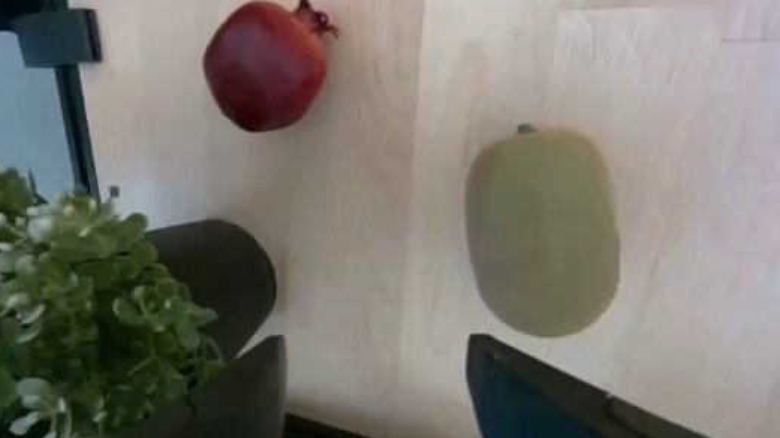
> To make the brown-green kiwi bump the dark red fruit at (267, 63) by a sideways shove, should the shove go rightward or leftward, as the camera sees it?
leftward
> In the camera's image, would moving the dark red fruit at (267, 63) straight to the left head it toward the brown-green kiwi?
no
